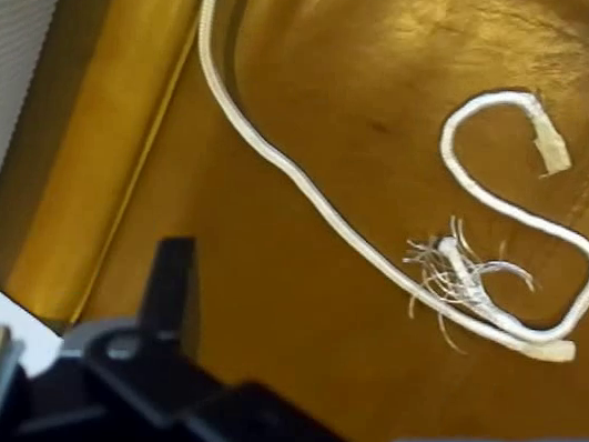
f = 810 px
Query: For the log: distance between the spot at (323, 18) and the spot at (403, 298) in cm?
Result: around 16.6cm
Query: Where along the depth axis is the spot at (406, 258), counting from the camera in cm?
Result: around 46.2cm
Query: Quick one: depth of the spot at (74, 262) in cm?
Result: around 50.3cm
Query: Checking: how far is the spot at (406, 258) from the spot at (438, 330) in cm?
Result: around 4.8cm
